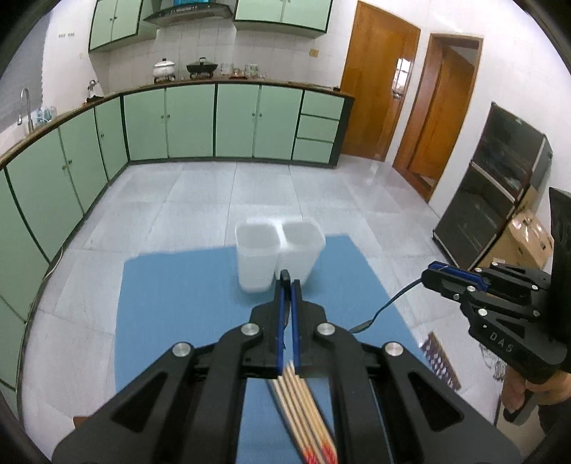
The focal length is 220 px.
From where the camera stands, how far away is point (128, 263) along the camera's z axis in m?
0.40

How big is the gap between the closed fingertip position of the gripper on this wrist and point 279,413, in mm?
271

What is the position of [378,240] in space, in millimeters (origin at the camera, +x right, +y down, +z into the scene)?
(627, 40, 1418)

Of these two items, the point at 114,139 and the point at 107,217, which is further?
the point at 114,139

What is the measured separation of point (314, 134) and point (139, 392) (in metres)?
2.08

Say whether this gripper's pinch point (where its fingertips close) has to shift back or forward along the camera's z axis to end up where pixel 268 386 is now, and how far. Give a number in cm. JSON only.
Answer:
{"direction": "forward", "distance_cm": 15.6}

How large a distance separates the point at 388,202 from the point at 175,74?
8.217ft

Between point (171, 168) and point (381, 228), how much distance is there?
1.86m

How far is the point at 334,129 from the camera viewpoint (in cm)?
184.5

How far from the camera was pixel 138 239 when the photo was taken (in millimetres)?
1095

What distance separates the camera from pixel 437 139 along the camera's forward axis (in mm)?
2289

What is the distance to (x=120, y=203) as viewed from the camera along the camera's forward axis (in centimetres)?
129.4

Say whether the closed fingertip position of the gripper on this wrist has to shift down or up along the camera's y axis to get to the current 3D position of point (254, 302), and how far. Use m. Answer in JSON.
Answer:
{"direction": "down", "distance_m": 0.094}

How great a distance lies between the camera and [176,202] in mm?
1397

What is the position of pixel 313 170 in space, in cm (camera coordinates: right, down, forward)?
(25.5, -61.3, 205.7)

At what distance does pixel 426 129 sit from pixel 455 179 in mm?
1079

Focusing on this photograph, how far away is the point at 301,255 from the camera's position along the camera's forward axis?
37.1 cm

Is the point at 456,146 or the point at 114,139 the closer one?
the point at 114,139

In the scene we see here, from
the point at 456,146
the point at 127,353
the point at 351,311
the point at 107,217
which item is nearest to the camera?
the point at 127,353

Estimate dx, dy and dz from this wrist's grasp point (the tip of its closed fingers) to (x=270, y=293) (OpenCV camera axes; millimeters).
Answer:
(-31, 83, 291)

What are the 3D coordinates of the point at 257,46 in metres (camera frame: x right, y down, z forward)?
(-0.292, -1.890, 1.600)

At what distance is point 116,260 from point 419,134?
3338 mm

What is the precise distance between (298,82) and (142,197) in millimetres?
1724

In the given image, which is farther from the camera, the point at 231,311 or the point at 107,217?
the point at 107,217

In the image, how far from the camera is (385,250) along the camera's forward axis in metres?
1.35

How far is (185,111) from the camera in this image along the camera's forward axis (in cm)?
153.2

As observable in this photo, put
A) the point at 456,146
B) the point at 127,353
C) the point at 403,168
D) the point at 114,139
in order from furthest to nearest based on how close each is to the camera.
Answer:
the point at 403,168, the point at 456,146, the point at 114,139, the point at 127,353
